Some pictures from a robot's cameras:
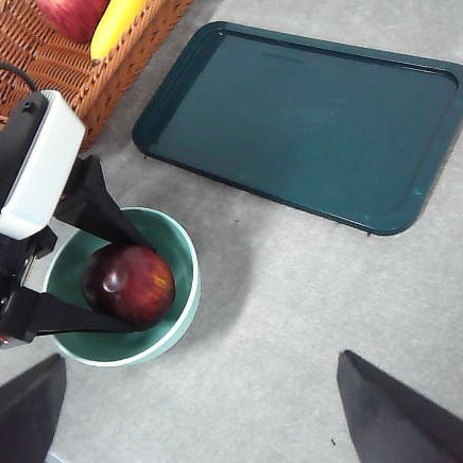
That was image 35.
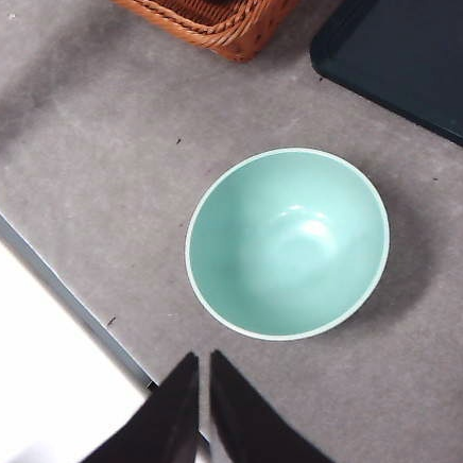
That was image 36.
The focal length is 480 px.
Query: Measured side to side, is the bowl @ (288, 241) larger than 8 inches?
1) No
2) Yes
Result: 1
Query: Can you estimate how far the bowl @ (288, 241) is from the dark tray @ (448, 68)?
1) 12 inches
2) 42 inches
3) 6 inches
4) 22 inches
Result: 3
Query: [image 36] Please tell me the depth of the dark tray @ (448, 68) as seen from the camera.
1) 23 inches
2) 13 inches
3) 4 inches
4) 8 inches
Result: 2
